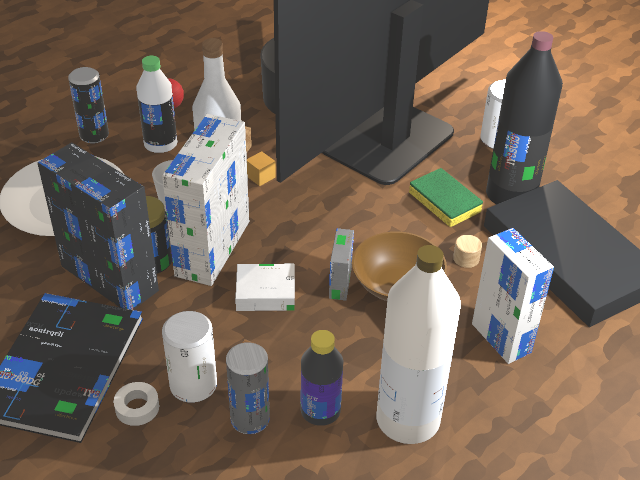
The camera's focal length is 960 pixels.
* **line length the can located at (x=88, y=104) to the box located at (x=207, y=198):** 0.43 metres
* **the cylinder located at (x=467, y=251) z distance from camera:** 1.50 metres
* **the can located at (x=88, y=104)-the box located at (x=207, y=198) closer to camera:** The box
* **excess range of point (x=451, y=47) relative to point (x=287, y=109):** 0.34 metres
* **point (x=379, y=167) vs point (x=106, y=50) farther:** Point (x=106, y=50)
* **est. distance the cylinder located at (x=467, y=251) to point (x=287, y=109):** 0.36 metres
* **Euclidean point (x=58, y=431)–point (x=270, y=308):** 0.36 metres
